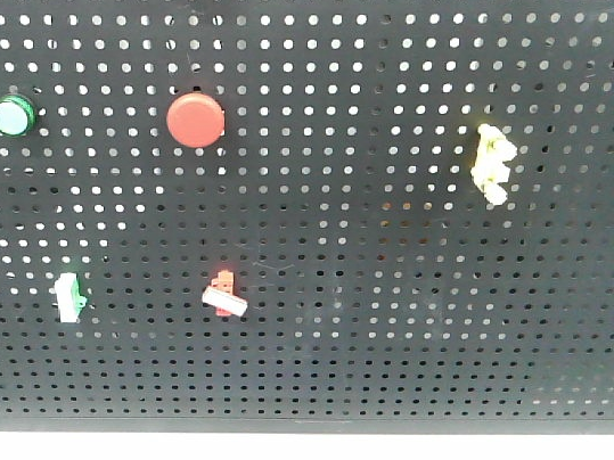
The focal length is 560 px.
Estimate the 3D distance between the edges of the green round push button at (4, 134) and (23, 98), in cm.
2.9
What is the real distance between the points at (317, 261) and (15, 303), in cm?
25.8
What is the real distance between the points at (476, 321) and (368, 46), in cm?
26.0
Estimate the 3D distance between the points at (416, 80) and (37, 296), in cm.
34.9
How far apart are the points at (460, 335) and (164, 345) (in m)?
0.259
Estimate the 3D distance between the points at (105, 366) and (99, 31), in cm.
29.7
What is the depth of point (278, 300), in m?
0.471
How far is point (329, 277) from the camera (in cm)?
46.0
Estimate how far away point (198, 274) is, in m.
0.459
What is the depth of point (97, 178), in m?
0.419
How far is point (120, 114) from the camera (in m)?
0.395
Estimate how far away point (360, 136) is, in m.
0.405
